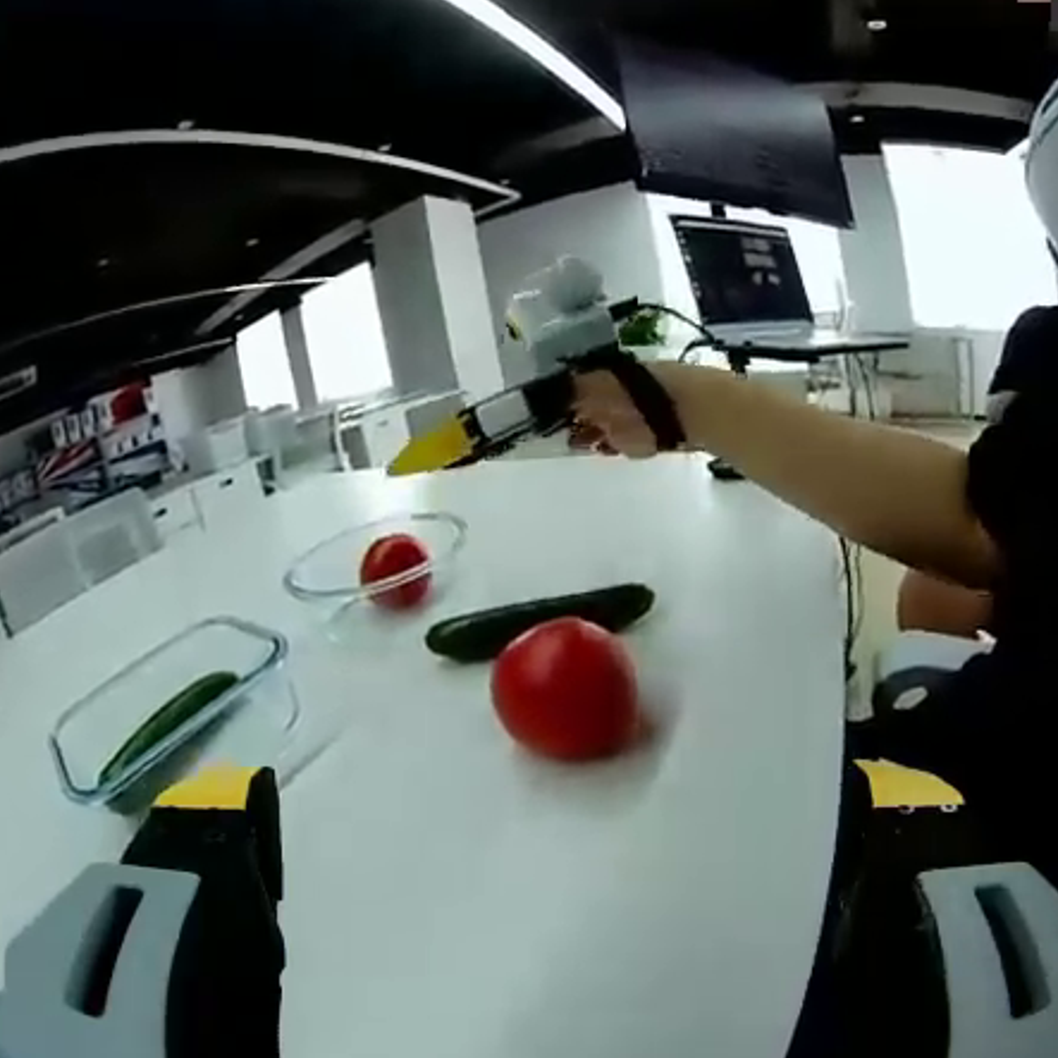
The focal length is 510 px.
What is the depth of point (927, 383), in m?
3.44
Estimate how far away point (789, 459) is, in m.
0.32
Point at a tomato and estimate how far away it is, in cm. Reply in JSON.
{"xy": [560, 684], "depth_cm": 23.0}
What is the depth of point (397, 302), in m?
4.14
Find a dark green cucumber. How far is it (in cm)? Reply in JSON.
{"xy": [476, 636], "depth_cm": 34.9}
